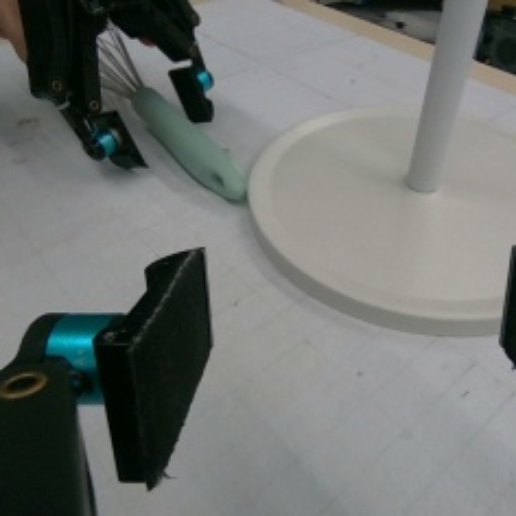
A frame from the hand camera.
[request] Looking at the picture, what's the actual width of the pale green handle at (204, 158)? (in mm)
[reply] 23 millimeters
